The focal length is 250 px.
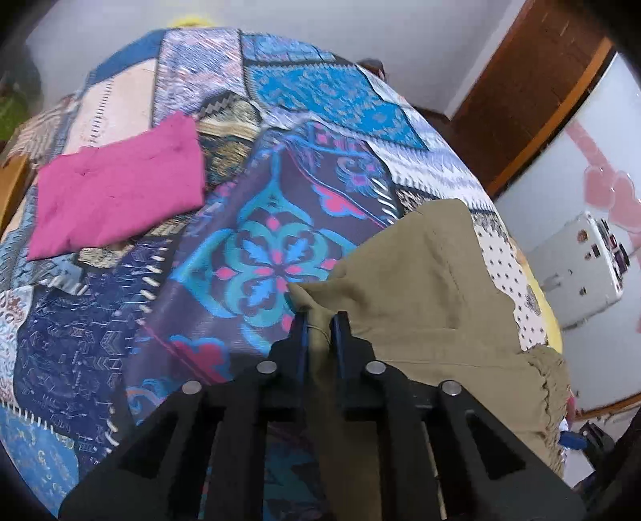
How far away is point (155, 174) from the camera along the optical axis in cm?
20.9

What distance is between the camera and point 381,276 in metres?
0.138

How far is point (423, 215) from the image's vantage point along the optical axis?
0.170 m

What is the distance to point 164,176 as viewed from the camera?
0.683 feet

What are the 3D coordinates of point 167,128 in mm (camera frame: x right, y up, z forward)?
(-197, 165, 237)

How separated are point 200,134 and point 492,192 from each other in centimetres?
141.7

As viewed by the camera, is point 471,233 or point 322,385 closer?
point 322,385

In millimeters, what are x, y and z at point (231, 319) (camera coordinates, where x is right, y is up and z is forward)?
(-46, -31, 117)

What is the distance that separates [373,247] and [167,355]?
5.05 inches

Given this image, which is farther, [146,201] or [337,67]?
[337,67]

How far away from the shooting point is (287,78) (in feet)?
1.127

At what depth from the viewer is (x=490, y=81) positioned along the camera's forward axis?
1.254 metres

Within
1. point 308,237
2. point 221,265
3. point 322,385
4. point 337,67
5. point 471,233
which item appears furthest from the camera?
point 337,67

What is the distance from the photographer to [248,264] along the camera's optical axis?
0.132 metres

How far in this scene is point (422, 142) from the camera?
32.8cm

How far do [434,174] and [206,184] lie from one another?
26.6 centimetres

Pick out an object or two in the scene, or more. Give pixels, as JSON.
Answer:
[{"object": "pants", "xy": [421, 289]}]

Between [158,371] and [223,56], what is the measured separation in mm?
495
